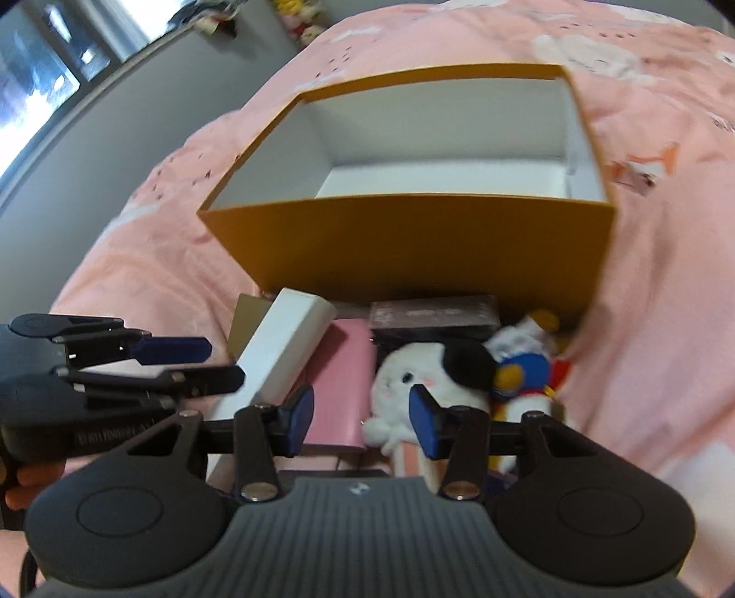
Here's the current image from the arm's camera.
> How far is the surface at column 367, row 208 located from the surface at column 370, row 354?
Roughly 4.1 in
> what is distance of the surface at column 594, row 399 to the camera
Roughly 6.3 in
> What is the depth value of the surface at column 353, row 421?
Roughly 8.4 in
